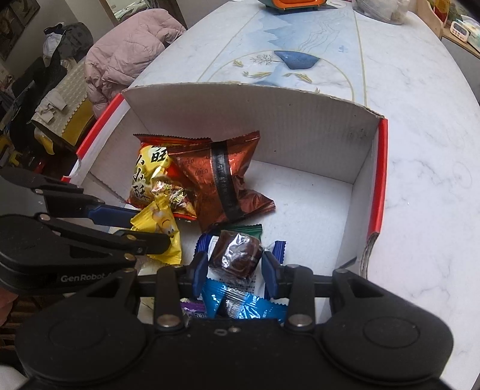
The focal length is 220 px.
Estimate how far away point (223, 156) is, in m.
0.192
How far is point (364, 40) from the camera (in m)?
0.342
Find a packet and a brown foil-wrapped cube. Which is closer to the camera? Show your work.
Packet: at (215, 167), depth: about 18.9 cm
Brown foil-wrapped cube: at (235, 256), depth: about 14.3 cm
Comparison: 14.3 < 18.9
Closer: brown foil-wrapped cube
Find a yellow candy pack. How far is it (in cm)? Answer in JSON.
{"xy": [155, 218], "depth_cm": 17.4}
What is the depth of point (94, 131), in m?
0.204
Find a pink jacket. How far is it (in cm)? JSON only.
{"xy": [125, 50], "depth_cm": 74.3}
